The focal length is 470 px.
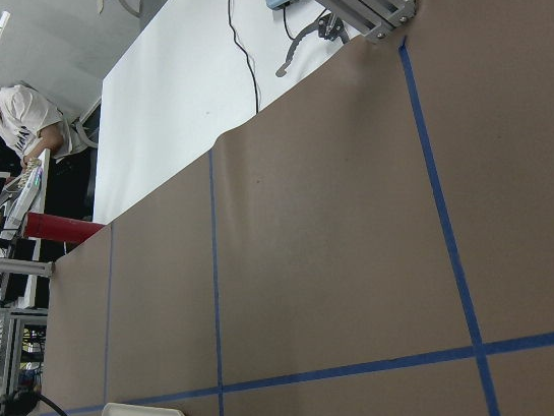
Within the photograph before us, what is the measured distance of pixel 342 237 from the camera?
565 mm

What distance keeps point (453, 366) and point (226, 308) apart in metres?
0.369

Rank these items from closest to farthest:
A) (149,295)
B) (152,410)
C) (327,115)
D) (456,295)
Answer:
1. (456,295)
2. (327,115)
3. (152,410)
4. (149,295)

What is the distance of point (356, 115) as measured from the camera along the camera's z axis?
584 mm

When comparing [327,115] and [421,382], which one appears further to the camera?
[327,115]

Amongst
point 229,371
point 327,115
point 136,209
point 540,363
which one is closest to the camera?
point 540,363

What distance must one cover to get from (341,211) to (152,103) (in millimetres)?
908

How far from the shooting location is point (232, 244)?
73.1 cm

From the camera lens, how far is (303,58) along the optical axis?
0.843 metres

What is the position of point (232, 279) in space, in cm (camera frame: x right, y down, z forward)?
(-6.7, 10.8, 71.4)

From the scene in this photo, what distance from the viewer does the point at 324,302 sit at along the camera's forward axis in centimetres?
56.5

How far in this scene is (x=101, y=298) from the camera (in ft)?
3.501

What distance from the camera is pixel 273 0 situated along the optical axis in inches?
35.64

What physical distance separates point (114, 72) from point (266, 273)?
4.068ft

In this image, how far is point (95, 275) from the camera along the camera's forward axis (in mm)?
1118

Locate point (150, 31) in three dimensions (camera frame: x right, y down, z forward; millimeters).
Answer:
(-383, -539, 1441)

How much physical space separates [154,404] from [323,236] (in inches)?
18.29

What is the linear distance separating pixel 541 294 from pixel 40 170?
209.0 cm

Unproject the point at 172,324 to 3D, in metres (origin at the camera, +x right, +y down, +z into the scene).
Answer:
(-0.180, 0.202, 0.818)

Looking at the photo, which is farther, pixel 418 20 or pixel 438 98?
pixel 418 20

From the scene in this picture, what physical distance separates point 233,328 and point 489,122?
17.49 inches

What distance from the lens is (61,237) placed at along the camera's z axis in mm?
1248

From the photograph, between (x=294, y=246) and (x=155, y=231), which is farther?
(x=155, y=231)
